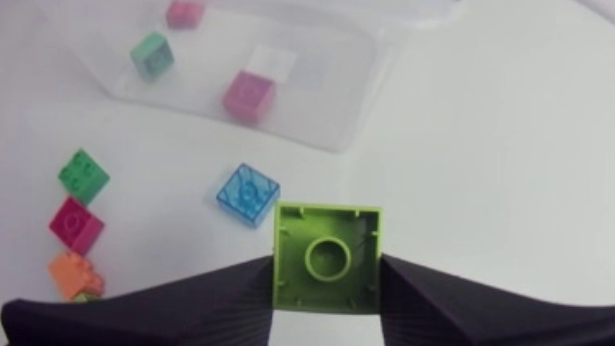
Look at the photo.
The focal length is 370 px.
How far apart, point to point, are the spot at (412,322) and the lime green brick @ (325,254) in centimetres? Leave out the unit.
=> 3.6
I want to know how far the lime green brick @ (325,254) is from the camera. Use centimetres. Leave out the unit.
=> 10.0
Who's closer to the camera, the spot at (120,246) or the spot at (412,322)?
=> spot at (412,322)
